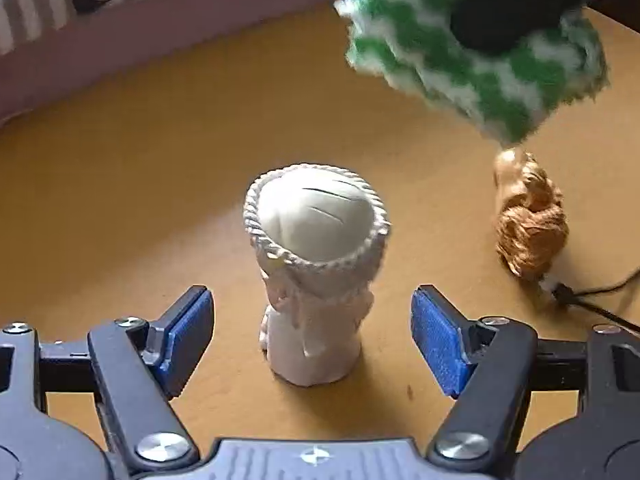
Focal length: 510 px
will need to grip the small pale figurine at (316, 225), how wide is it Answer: 3.4 cm
